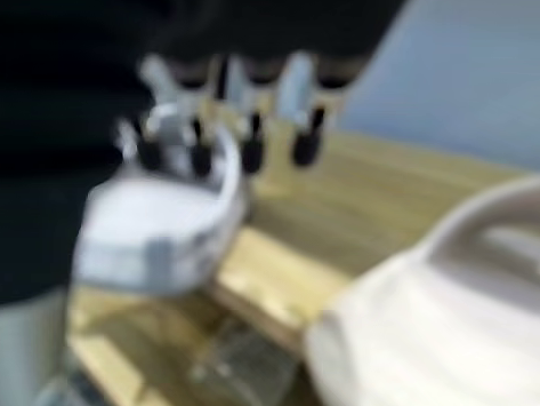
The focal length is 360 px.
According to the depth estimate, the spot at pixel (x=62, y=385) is 3 inches from the camera.
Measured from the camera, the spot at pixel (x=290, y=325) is 8 inches away.
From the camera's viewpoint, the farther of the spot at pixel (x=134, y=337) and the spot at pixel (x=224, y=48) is the spot at pixel (x=134, y=337).
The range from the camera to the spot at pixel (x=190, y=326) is 19 inches.
